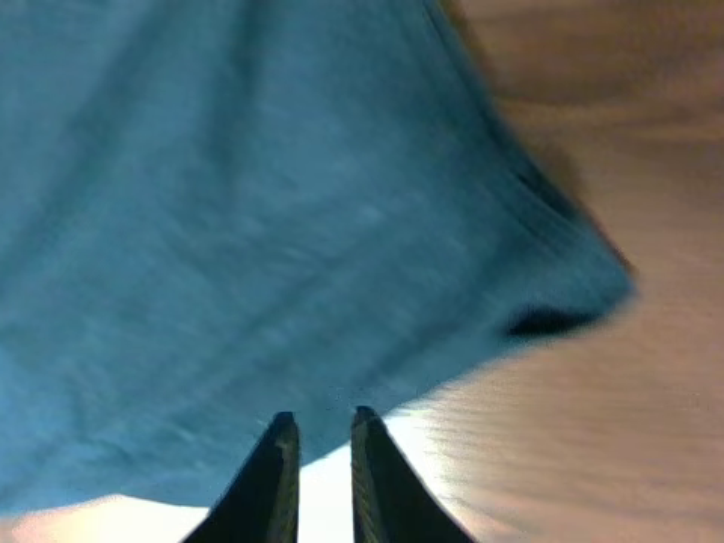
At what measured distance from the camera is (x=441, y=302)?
0.732 ft

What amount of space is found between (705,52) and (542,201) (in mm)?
84

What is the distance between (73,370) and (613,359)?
0.851ft

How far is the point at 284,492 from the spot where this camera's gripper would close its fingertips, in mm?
30

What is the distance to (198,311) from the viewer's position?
232mm

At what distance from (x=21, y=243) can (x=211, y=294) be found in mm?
108

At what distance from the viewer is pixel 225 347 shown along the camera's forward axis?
0.763ft

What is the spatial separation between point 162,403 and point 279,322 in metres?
0.075

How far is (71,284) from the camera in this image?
0.782 ft

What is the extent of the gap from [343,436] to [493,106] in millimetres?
164

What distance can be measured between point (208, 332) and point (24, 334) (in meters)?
0.105

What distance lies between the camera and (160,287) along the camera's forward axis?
0.233 m

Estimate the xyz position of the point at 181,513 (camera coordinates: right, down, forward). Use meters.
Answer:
(-0.093, 0.125, 0.244)

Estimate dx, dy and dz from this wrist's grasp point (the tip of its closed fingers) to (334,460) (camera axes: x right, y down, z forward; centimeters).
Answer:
(-0.6, 5.6, 14.0)

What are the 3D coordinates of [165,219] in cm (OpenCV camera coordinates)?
(-9.6, -2.5, 23.0)

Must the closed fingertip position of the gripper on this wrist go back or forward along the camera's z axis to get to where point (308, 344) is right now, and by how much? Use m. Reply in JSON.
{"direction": "forward", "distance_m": 0.135}

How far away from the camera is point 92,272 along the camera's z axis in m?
0.236

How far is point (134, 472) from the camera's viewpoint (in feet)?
0.802

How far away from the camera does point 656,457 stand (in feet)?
0.727

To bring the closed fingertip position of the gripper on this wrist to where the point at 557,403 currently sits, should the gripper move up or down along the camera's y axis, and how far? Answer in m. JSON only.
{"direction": "down", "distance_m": 0.024}

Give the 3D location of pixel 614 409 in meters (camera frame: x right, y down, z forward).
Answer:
(0.109, 0.060, 0.221)

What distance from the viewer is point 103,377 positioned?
24.1 centimetres
